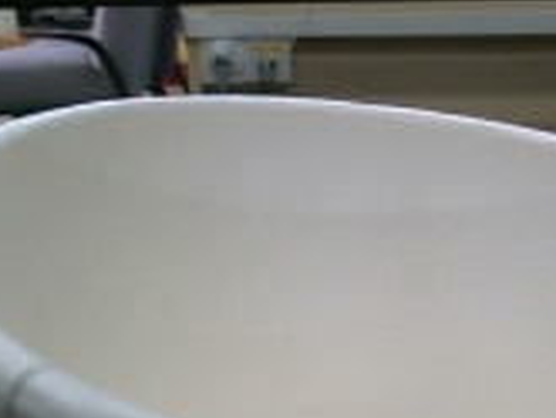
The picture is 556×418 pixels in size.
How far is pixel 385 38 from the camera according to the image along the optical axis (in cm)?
141.5

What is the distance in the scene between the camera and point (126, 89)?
345.9 centimetres

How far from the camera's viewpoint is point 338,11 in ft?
4.562

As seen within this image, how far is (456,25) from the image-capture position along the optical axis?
1.382 metres

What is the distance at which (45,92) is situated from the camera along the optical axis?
3308 mm

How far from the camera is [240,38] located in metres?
1.409

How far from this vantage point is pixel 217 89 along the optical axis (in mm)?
1440

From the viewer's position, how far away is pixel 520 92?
4.735 feet

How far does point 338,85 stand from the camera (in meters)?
1.446
